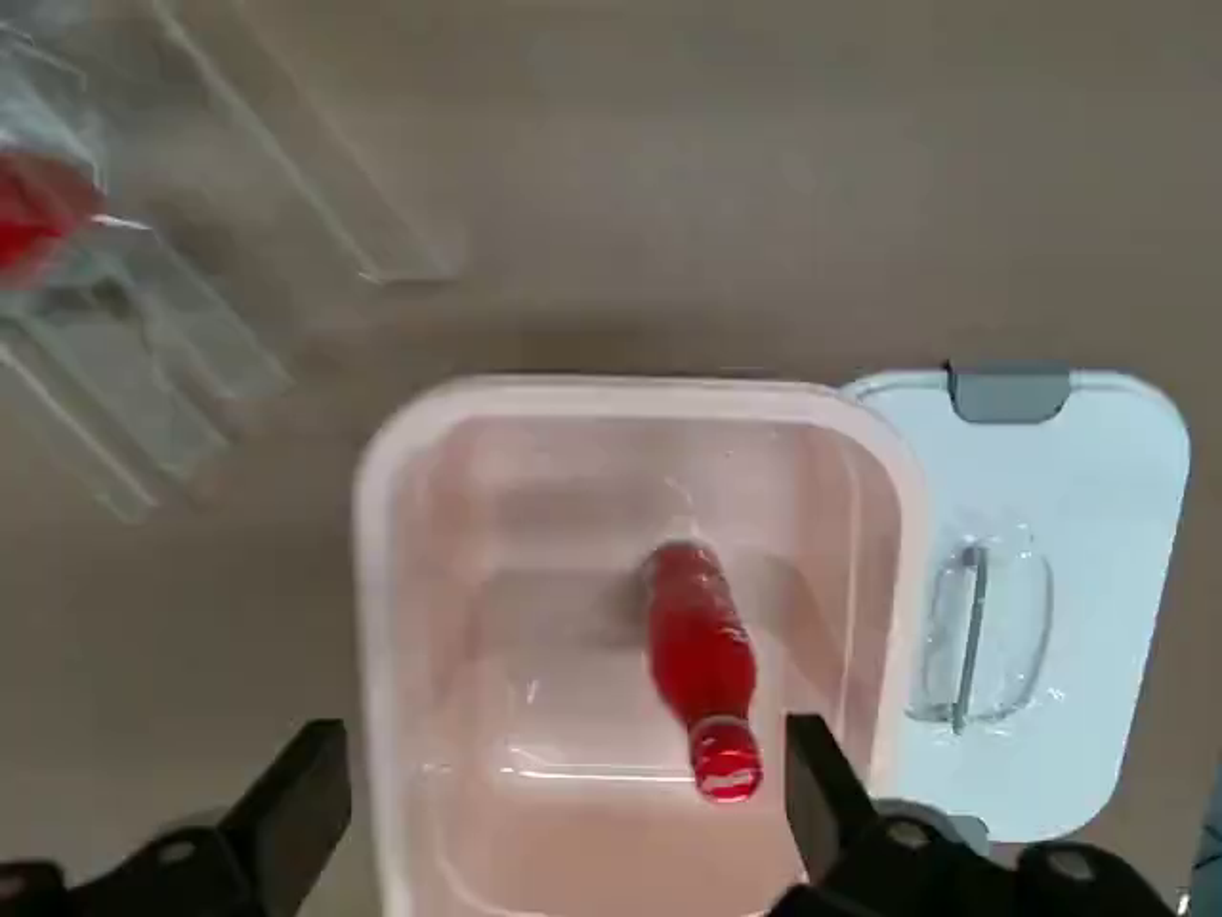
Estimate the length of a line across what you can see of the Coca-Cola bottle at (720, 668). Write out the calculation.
Actual size ≈ 4.9 cm
Edge pixels: (655, 683), (756, 661)
Size in the image = √((756 − 655)² + (683 − 661)²) = 103 px
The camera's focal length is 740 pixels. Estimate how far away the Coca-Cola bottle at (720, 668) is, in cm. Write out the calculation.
Distance = focal length × actual size / size in the image = 740 × 4.9 / 103 = 35.2 cm
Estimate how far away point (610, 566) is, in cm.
46.0
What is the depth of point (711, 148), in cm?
39.5
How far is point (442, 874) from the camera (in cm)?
39.4
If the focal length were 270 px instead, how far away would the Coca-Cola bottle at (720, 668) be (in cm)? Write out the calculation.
Distance = focal length × actual size / size in the image = 270 × 4.9 / 103 = 12.8 cm
